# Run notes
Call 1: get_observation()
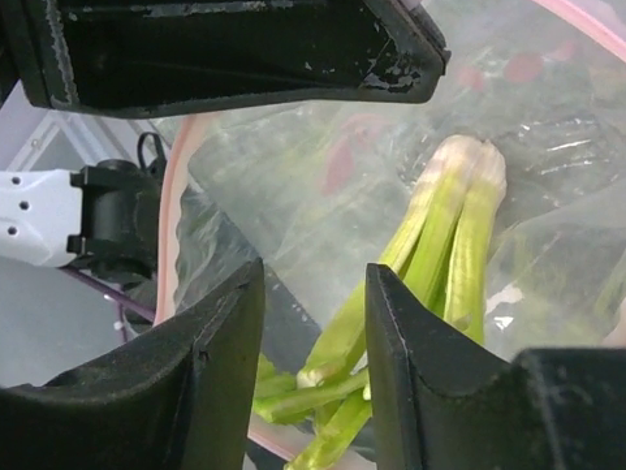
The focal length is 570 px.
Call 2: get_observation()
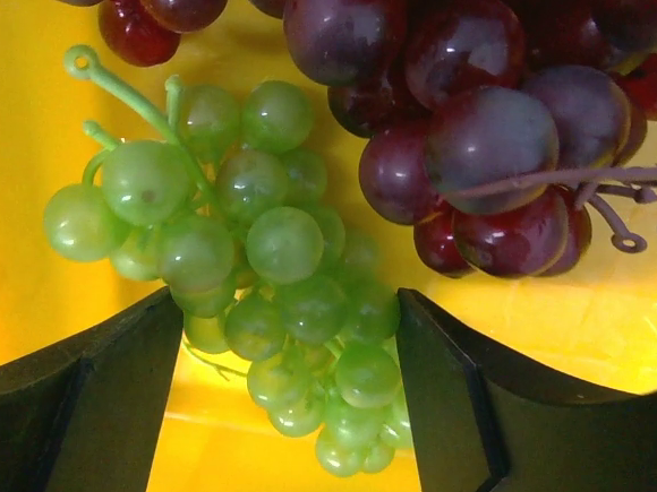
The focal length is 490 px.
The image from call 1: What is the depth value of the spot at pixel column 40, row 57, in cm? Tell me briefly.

10.5 cm from the camera.

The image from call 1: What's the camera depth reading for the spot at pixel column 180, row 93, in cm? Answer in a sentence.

It's about 12.0 cm away.

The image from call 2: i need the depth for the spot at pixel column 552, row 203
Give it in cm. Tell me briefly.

Around 8.6 cm.

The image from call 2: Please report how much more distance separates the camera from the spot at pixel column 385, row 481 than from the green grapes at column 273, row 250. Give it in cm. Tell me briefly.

7.9 cm more distance.

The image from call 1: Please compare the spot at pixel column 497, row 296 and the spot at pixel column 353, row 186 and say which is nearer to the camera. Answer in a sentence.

The closer one is the spot at pixel column 497, row 296.

